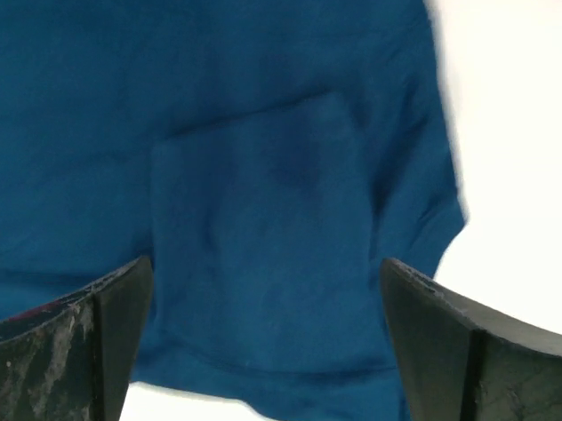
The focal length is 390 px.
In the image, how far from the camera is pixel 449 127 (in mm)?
248

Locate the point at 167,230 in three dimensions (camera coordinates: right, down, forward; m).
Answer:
(-0.077, 0.014, 0.259)

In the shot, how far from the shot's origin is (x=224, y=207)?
253mm

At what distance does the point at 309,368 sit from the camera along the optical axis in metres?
0.289

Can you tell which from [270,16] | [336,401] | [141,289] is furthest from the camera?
[336,401]

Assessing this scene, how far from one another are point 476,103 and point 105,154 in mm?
239

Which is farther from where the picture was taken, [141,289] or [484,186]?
[484,186]

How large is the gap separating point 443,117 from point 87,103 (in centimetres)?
22.3

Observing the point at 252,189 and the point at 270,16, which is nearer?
the point at 270,16

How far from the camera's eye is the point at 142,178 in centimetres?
24.9

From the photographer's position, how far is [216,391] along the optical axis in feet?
0.964

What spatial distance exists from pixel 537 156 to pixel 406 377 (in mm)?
209

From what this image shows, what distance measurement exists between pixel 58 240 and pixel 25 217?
26mm

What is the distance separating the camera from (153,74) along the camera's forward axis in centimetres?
23.0

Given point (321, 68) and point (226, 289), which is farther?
point (226, 289)

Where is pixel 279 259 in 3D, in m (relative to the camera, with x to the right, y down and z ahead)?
(-0.001, 0.034, 0.264)

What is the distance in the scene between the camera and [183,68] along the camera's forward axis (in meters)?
0.230

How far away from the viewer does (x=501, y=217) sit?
0.267 metres

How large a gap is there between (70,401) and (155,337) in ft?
0.659

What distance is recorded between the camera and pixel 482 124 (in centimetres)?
25.0

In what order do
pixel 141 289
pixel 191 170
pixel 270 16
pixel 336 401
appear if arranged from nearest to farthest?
1. pixel 141 289
2. pixel 270 16
3. pixel 191 170
4. pixel 336 401

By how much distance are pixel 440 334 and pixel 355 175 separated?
0.541ft

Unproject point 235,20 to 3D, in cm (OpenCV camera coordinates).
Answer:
(-2.7, -11.1, 22.3)
